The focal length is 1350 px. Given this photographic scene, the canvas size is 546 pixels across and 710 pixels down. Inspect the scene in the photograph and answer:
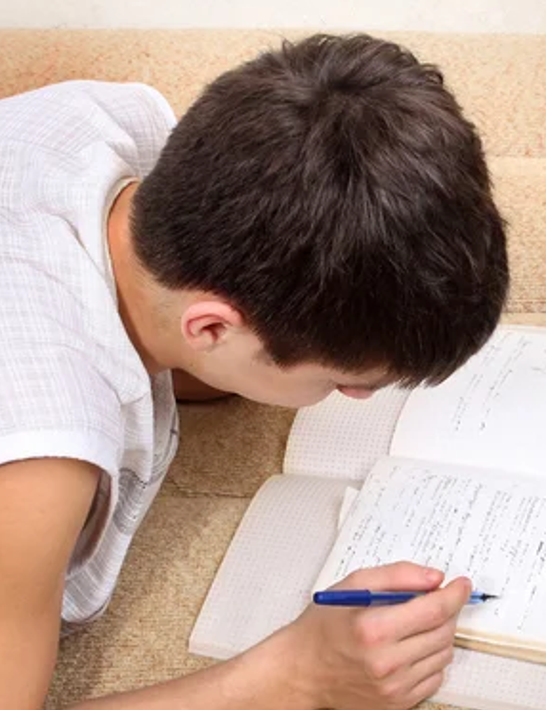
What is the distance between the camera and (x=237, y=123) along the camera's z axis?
970mm

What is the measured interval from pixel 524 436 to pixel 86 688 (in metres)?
0.46

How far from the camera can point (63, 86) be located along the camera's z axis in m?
1.31

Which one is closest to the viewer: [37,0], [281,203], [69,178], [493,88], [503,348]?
[281,203]

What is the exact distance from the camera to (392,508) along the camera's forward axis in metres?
1.21

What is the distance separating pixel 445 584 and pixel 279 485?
0.26 m

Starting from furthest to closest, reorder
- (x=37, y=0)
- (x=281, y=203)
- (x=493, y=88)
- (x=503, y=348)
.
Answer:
(x=37, y=0)
(x=493, y=88)
(x=503, y=348)
(x=281, y=203)

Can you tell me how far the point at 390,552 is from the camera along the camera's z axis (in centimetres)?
117

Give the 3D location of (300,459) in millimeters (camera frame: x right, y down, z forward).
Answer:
(28, 104, 1348)

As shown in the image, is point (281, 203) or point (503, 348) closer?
point (281, 203)

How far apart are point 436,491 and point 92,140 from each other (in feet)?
1.44

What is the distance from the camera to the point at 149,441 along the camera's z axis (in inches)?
44.6

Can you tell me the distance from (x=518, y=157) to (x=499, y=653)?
0.74 m

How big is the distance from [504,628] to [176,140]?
464mm

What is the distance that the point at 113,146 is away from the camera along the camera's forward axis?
4.11ft

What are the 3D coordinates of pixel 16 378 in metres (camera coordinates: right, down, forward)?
(-0.18, 0.02, 0.95)

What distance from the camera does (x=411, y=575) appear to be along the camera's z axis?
1.06 m

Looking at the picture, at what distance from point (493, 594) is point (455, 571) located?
0.14 feet

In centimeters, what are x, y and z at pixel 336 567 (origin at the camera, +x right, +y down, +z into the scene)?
(6, 19, 117)

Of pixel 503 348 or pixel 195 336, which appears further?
pixel 503 348

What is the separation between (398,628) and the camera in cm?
104

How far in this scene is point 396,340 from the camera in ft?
3.16

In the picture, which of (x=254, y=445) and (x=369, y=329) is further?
(x=254, y=445)
